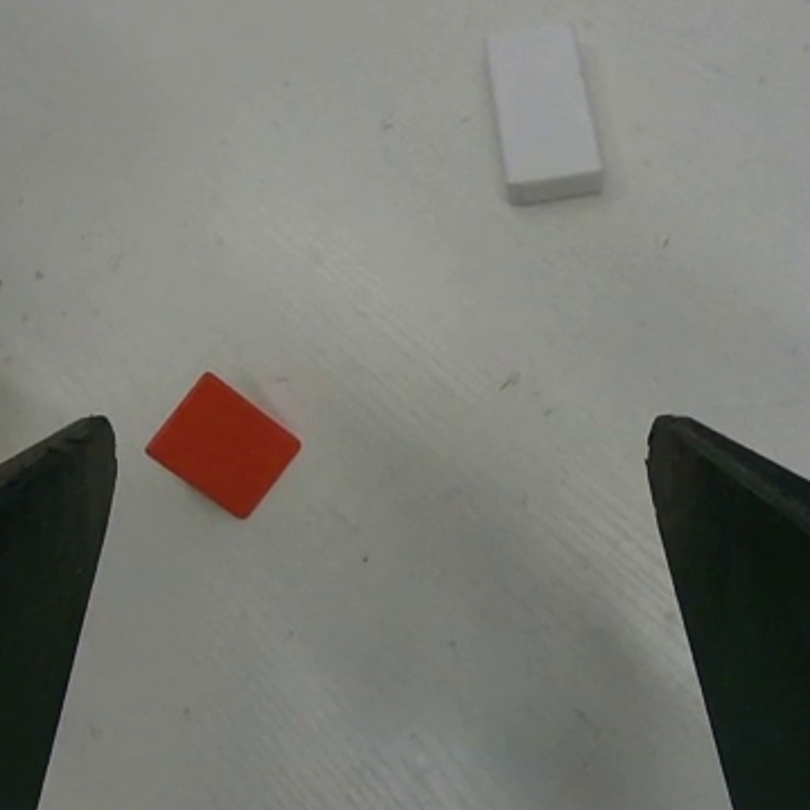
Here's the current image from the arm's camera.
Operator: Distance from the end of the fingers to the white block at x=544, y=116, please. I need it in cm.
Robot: Close to 16.6cm.
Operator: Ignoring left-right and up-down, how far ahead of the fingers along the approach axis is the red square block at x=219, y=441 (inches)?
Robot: Estimated 2.2in.
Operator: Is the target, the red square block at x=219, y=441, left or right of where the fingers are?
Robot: Left, I think.
